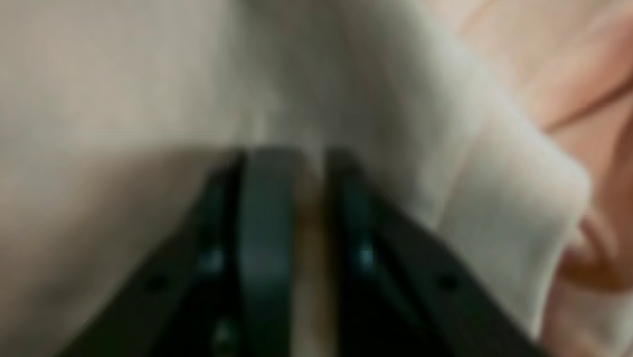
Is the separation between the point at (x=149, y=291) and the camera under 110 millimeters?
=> yes
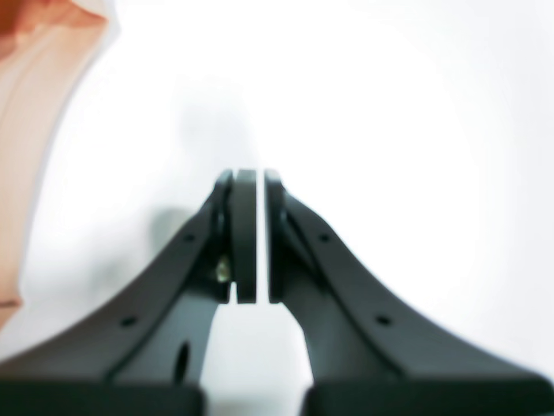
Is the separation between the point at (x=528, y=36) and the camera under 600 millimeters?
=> yes
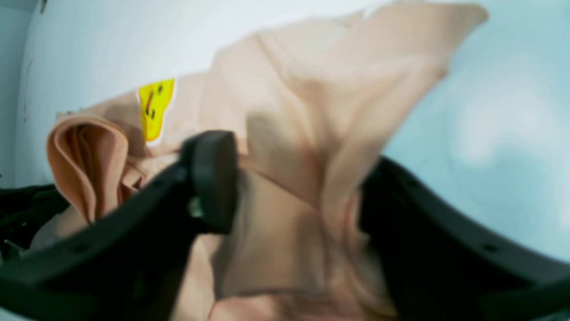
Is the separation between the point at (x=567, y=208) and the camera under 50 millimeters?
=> no
